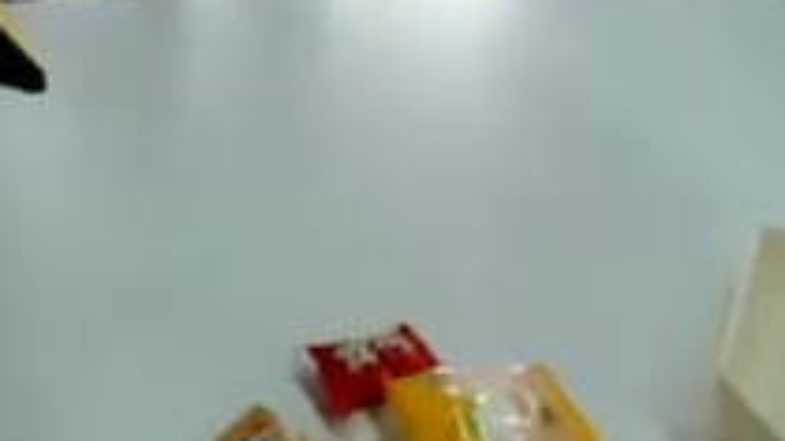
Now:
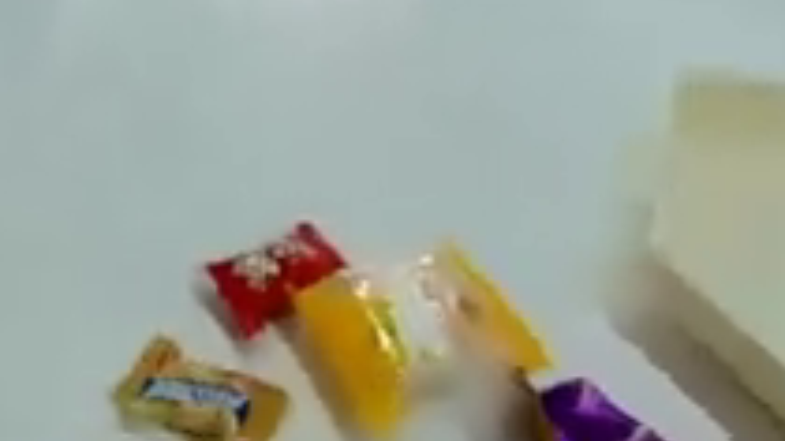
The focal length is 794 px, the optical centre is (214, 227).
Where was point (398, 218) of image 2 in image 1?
[488, 332]
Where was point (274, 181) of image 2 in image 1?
[376, 282]
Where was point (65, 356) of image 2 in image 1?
[160, 411]
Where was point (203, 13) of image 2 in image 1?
[325, 123]
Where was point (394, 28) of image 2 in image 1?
[502, 160]
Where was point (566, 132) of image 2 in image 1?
[653, 273]
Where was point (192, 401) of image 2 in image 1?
out of view
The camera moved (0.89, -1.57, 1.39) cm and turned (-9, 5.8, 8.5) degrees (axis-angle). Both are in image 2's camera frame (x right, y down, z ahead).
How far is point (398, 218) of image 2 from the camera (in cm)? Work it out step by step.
Match in image 1: (488, 332)
Lens distortion: too large to triangulate
Depth by eye ≈ 27.0 cm
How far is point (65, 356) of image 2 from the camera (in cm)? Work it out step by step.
Match in image 1: (160, 411)
Lens distortion: small
Without the rotation = (160, 411) rotated by (9, -5.8, -8.5) degrees = (99, 296)
Parallax in y = 296 - 356 = -60 px
Pixels from centre = 296 - 227 = 69 px
Depth = (focal length · move down - pixels from centre · move ahead) / parallax = (794 · (-1.57) - 69 · 1.39) / (-60) = (-1246.58 - 95.91) / (-60) = -1342.49 / (-60) = 22.4 cm
